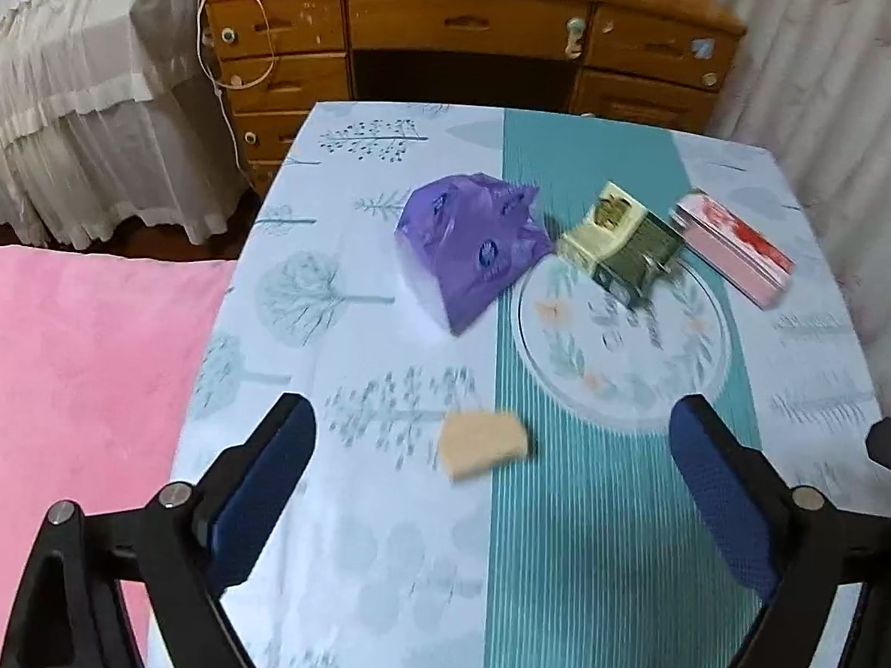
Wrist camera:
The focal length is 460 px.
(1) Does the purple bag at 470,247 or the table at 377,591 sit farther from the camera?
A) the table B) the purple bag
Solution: B
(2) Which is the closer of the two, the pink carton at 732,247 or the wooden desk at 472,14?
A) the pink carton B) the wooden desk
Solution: A
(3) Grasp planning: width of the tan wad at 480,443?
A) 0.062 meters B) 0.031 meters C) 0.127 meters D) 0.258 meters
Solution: A
